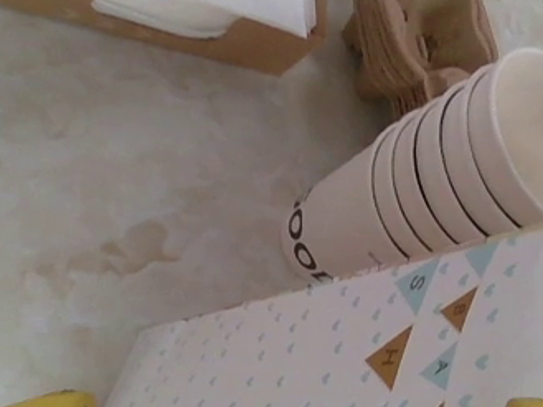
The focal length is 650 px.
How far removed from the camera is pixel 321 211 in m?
0.375

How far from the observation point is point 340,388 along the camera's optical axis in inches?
6.81

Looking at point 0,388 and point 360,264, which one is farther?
point 360,264

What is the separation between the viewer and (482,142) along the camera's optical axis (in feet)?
0.860

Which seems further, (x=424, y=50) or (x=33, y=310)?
(x=424, y=50)

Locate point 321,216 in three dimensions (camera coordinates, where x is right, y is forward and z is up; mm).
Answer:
(29, 374, -7)

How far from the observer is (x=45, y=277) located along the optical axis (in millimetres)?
343

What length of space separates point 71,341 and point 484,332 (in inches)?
10.04

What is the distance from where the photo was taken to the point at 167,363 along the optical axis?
0.296 metres

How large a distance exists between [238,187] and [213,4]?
11.3 cm

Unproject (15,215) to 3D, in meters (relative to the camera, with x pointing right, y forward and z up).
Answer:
(-0.134, 0.344, -0.006)

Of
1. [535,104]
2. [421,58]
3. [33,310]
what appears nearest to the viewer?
[535,104]

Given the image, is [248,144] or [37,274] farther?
[248,144]

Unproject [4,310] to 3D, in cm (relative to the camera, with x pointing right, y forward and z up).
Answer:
(-13.3, 33.0, -5.3)

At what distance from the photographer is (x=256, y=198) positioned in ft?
1.376

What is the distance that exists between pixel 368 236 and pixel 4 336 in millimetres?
189

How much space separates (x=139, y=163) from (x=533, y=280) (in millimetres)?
285

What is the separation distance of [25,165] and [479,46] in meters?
0.320

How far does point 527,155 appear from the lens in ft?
1.075

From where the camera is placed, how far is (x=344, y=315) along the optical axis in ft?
0.636

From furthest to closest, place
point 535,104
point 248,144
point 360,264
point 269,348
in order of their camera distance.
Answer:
point 248,144
point 360,264
point 535,104
point 269,348

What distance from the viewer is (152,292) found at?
370mm

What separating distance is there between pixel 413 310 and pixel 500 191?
11.7 centimetres
